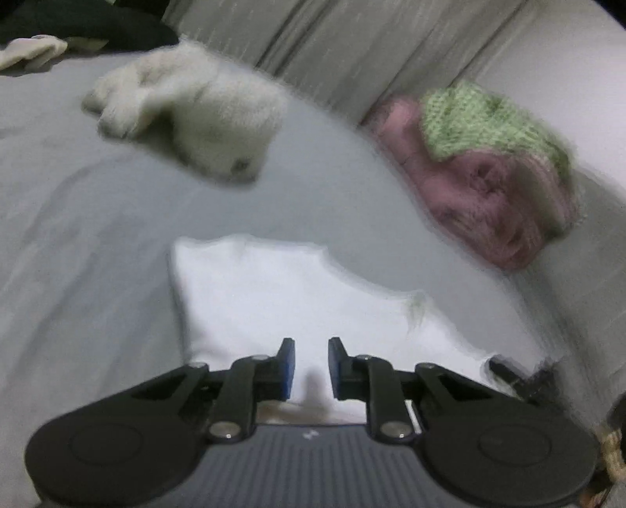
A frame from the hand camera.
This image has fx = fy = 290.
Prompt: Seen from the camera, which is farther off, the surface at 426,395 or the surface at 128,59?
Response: the surface at 128,59

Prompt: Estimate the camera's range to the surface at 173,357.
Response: 14.2 centimeters

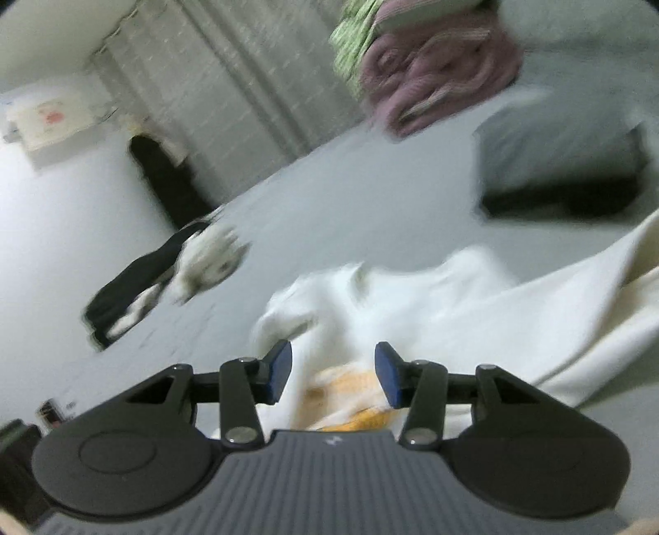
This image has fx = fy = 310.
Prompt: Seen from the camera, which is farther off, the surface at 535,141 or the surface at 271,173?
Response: the surface at 271,173

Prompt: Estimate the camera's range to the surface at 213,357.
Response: 41.7 centimeters

